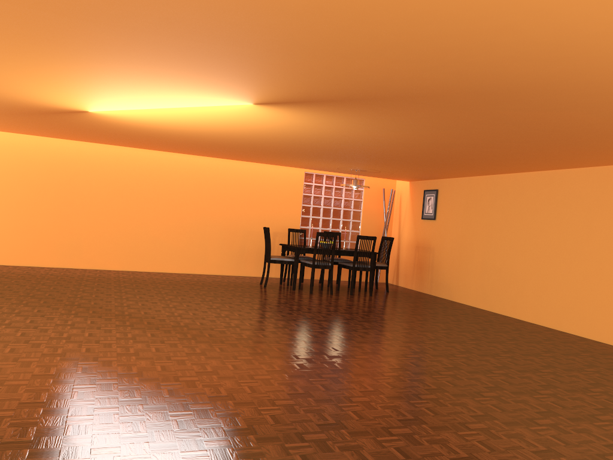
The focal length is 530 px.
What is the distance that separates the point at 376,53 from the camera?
245 centimetres

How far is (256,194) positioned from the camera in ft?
26.9

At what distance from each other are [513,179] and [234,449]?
5.36 m

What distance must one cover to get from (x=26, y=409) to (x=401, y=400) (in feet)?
5.97

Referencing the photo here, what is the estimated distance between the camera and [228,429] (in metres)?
2.27

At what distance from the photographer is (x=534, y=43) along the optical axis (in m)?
2.16

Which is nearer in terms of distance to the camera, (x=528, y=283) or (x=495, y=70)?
(x=495, y=70)

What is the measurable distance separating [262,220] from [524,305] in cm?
399

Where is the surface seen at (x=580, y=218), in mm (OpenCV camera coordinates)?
(2820, -114, 5454)

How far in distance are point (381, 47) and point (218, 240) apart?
5998 millimetres

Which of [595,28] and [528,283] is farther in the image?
[528,283]

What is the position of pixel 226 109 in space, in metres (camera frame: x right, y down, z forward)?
(-0.61, -0.92, 4.03)

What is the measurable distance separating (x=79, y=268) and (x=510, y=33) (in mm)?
6741

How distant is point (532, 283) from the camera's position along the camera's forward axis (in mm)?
6005

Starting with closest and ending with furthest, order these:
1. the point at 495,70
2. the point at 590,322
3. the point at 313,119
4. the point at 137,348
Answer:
the point at 495,70 < the point at 137,348 < the point at 313,119 < the point at 590,322

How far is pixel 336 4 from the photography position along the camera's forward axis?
1944mm

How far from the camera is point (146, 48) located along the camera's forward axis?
2.68 m

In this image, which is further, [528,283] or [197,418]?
[528,283]

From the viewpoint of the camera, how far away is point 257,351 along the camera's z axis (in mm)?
3645

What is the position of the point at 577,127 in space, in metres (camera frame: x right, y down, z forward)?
(1.85, -0.70, 3.62)

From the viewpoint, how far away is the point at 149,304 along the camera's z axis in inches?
200

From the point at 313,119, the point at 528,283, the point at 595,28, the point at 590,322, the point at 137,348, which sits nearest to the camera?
the point at 595,28

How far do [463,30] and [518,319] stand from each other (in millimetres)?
4807
